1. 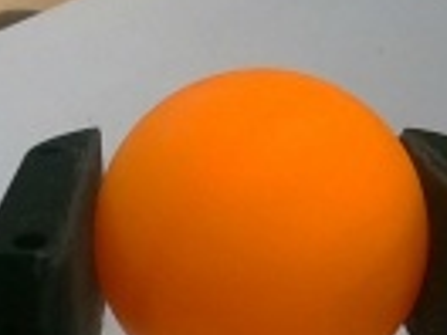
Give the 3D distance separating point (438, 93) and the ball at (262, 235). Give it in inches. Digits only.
14.8
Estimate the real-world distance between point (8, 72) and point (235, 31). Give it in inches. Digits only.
5.5
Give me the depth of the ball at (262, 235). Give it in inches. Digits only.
3.5
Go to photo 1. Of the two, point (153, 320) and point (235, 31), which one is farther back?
point (235, 31)
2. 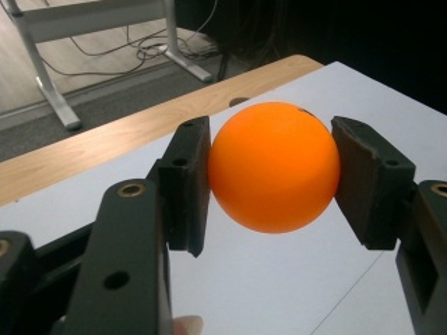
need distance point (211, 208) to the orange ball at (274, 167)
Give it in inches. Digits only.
10.3
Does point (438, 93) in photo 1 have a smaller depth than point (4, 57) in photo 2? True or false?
True
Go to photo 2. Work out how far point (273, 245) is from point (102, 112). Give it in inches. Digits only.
60.5
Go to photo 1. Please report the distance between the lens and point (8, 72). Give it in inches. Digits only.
15.4
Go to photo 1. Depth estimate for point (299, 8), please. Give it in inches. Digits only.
19.2
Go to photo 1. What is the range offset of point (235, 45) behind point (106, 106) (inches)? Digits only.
2.4
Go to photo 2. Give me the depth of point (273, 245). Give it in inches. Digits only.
12.2
